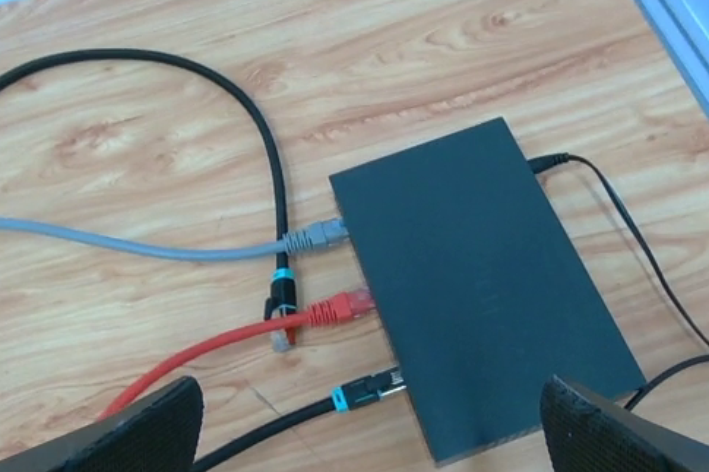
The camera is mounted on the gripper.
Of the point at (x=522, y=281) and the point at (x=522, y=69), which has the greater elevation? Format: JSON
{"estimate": "point at (x=522, y=281)"}

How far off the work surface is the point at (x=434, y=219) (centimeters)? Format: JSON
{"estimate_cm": 2.5}

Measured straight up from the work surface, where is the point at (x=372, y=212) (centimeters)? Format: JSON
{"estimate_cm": 2.5}

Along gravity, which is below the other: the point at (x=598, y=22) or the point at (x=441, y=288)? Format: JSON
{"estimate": "point at (x=598, y=22)"}

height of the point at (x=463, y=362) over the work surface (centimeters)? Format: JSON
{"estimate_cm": 2.5}

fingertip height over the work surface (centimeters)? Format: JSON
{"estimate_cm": 12.9}

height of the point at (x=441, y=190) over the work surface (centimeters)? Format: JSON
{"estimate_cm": 2.5}

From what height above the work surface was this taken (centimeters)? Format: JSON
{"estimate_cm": 27.5}

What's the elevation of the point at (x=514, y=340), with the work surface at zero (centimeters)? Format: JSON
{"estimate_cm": 2.5}

